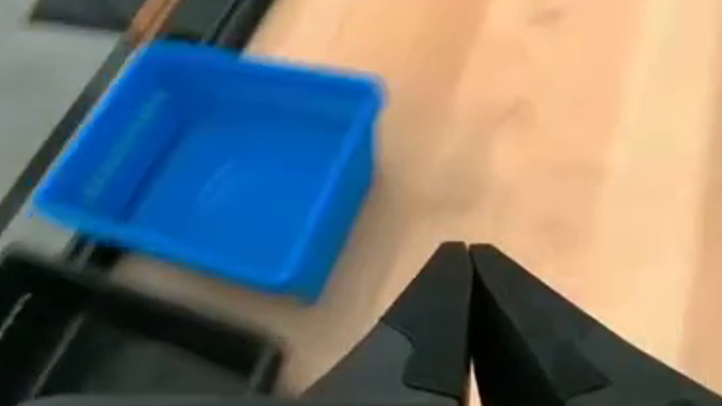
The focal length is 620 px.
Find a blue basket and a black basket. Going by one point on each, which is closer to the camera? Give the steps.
Blue basket: pixel (211, 175), depth: about 36.3 cm
Black basket: pixel (58, 334), depth: about 31.6 cm
Compare the depths: 31.6 < 36.3
Answer: black basket
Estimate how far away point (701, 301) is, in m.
0.279
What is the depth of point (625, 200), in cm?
31.4
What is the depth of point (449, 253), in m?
0.102
